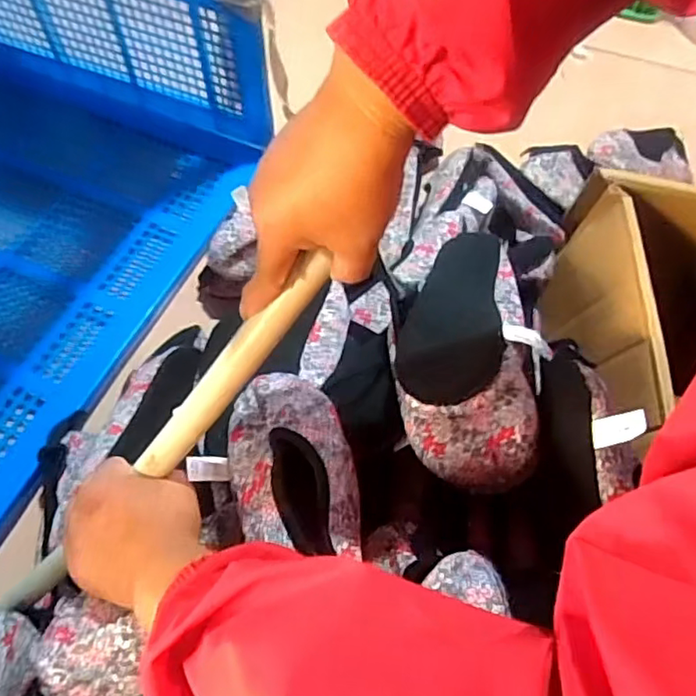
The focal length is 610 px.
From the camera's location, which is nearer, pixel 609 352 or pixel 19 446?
pixel 609 352

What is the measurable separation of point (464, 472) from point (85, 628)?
29.6cm

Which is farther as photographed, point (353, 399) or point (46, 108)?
point (46, 108)

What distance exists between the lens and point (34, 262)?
856 mm

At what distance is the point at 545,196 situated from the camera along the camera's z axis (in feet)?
2.769

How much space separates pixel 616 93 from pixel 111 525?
1.048 meters

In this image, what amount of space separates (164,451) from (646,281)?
1.433ft

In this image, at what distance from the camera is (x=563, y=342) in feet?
2.037

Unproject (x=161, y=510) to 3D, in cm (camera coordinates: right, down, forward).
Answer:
(-13.3, 11.6, 43.5)

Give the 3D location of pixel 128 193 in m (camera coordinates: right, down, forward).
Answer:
(-0.336, -0.236, 0.933)

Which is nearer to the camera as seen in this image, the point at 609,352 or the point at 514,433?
the point at 514,433

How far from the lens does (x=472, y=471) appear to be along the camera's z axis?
0.447 m

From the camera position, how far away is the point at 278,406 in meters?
0.470

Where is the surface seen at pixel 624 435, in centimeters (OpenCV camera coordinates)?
(18.9, 5.9, 41.6)

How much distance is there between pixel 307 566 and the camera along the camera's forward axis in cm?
33.7

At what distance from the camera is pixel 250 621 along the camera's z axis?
0.324m

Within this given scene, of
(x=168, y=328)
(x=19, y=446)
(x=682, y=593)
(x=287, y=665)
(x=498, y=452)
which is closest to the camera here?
(x=682, y=593)

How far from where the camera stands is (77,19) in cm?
92.0

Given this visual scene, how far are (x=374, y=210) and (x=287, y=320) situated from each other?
0.354 ft

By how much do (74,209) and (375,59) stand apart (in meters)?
0.783

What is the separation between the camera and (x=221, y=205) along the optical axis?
920 millimetres

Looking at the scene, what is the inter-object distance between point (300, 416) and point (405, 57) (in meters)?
0.280

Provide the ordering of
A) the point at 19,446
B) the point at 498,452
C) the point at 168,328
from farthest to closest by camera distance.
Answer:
the point at 168,328 → the point at 19,446 → the point at 498,452
